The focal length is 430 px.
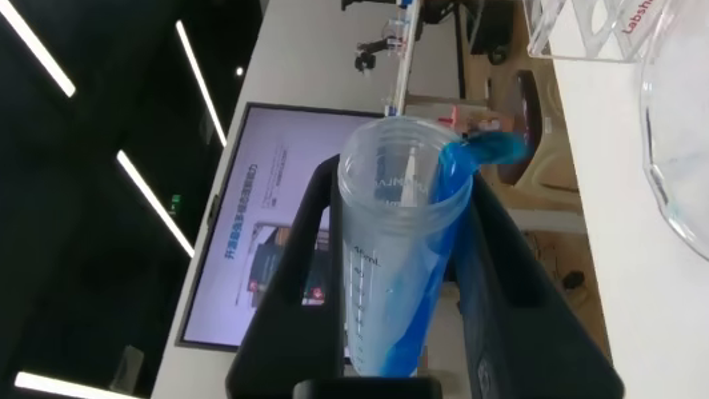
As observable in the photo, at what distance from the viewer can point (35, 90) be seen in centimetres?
365.6

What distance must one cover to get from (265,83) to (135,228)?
7.973 ft

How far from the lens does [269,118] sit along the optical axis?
3.428 m

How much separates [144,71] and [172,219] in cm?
181.7

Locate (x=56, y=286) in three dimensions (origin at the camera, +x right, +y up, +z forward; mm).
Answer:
(-2864, -833, 4133)

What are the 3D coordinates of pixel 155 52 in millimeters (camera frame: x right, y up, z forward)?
(-2253, 1659, 4813)

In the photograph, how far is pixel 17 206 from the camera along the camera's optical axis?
12.069 ft

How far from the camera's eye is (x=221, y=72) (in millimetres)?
5852

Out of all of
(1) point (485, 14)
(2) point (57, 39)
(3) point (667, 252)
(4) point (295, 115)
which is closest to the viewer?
(3) point (667, 252)

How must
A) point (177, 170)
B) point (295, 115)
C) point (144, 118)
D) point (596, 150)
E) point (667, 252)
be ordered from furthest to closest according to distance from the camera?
1. point (177, 170)
2. point (144, 118)
3. point (295, 115)
4. point (596, 150)
5. point (667, 252)

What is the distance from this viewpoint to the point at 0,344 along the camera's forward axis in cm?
374.4

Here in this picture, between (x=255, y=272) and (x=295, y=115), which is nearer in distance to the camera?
(x=255, y=272)

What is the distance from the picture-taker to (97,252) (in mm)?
4499

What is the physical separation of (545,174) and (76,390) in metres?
5.255

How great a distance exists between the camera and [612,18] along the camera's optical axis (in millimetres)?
264

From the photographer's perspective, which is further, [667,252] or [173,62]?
[173,62]

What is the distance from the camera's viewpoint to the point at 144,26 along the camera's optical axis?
4606 millimetres

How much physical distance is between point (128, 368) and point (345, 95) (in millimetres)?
4193

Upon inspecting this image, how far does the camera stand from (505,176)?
128.9cm

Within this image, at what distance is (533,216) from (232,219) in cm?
207.5

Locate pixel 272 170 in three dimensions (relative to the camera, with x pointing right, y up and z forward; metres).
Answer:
(-0.608, 0.219, 3.201)

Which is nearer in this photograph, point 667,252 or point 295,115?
point 667,252

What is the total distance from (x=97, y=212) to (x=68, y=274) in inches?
25.61
